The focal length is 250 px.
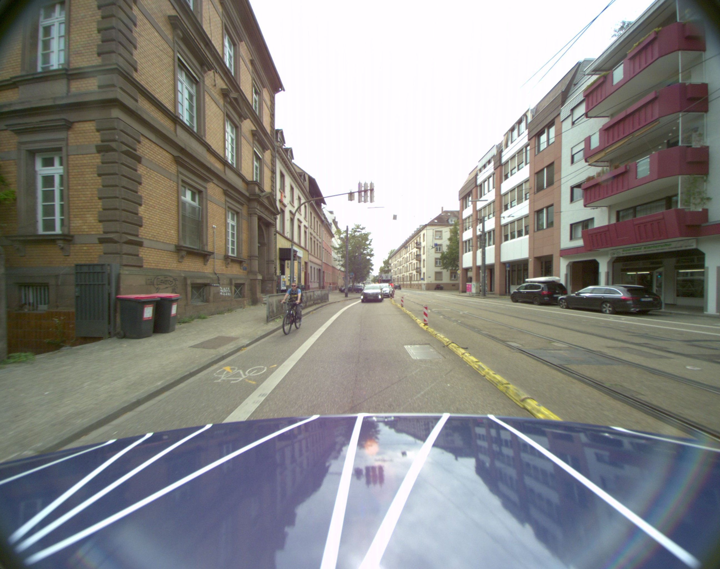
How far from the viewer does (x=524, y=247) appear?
2394cm

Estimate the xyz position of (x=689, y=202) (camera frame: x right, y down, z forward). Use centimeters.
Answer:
(1466, -380, 1129)

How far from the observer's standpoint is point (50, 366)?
465cm

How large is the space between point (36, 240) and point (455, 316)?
14.9m

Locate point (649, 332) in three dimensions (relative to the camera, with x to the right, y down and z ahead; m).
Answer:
(9.34, 1.46, 8.19)

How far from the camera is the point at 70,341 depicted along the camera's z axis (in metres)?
6.29

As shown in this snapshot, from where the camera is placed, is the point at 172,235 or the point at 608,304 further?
the point at 608,304

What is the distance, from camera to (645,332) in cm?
823

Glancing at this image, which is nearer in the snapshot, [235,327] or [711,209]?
[235,327]

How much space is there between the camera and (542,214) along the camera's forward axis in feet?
74.3

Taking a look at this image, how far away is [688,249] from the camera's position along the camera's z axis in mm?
11651

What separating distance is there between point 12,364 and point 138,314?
77.1 inches

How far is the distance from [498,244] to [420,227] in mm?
39090

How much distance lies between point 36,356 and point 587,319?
19002 mm

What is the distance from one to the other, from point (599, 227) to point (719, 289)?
6652 mm

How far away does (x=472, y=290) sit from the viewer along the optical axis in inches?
1213

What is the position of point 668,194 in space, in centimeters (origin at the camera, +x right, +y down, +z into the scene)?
(1518, -458, 1252)

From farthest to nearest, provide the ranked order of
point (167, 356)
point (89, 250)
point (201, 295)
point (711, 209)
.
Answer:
point (711, 209) → point (201, 295) → point (89, 250) → point (167, 356)

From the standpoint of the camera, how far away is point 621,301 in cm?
1212

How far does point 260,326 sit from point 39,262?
19.4 feet

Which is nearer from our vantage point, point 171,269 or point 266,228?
point 171,269

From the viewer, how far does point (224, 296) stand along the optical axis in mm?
11113

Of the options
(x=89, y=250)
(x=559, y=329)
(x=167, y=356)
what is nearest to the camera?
(x=167, y=356)
